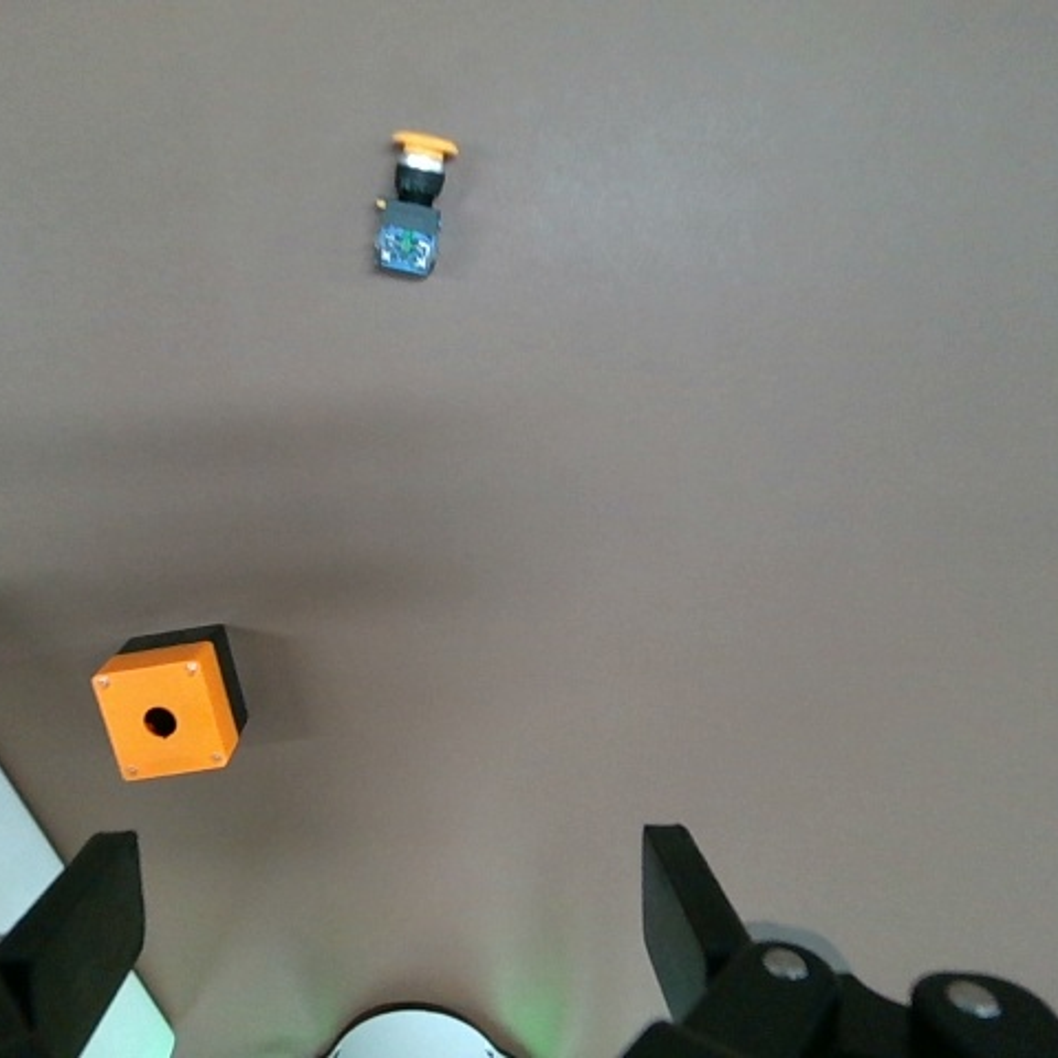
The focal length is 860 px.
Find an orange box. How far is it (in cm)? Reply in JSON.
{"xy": [166, 693], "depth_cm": 54.3}
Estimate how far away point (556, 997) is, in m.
0.682
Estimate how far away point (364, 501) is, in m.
0.571
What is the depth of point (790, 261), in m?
0.525
